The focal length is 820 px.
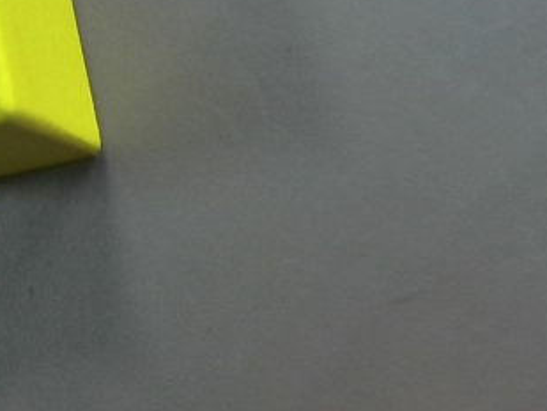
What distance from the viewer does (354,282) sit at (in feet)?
0.624

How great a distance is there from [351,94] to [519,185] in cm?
4.4

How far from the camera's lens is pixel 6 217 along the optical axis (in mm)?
202

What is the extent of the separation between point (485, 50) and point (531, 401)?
0.082 meters

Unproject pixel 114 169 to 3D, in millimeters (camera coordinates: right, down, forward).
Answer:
(-37, -8, 199)

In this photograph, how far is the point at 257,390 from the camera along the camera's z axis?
0.192 meters

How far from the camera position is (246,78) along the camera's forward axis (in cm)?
19.7

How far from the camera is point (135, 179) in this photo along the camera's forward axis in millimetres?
198

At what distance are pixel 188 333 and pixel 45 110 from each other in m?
0.061

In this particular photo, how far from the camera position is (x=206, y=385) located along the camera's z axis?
19.3 cm

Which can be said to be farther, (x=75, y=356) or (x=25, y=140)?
(x=75, y=356)

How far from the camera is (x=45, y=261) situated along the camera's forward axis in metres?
0.200

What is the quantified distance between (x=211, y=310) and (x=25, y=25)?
0.241ft

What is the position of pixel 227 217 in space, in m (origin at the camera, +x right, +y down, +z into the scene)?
(-0.011, 0.003, 0.195)

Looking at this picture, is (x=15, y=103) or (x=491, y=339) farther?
(x=491, y=339)

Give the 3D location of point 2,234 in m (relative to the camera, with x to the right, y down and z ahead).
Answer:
(-0.064, 0.007, 0.202)

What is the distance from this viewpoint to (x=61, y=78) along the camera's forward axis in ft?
0.589

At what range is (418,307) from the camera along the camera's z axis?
188 millimetres

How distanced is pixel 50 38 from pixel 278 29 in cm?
5.1

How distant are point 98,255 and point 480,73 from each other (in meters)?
0.099

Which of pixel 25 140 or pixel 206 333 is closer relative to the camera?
pixel 25 140
